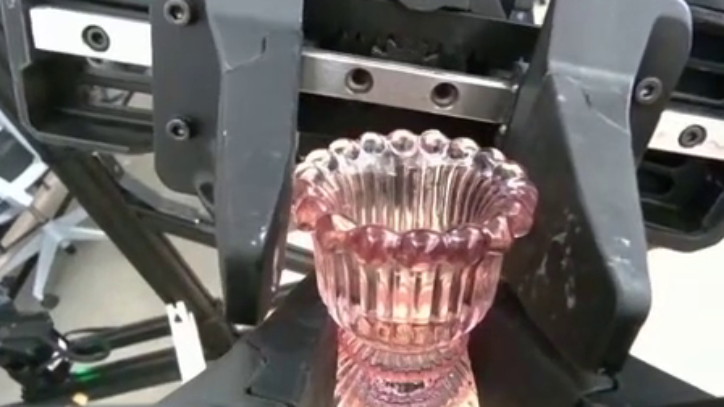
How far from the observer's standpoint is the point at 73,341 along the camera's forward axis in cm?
67.0

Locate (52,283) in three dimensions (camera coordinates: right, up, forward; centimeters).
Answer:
(-139.3, -36.0, 232.4)

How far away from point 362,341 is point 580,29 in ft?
0.23

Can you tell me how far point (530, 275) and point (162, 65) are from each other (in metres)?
0.09

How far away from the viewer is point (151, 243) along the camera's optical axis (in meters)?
0.50

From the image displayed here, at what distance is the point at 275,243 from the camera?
7.1 cm

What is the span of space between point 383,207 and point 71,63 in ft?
0.32

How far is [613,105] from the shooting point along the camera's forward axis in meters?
0.09

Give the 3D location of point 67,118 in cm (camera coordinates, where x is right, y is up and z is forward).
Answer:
(-8.0, 2.3, 14.0)

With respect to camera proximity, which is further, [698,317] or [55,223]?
[55,223]

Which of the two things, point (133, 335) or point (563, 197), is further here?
point (133, 335)

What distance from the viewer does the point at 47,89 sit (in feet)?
0.44

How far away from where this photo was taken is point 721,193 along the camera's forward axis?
0.14m

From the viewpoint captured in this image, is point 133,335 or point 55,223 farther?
point 55,223

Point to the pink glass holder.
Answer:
(414,246)

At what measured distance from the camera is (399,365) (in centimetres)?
8.7

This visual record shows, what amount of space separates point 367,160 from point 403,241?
20mm

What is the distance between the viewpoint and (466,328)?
8.6 centimetres
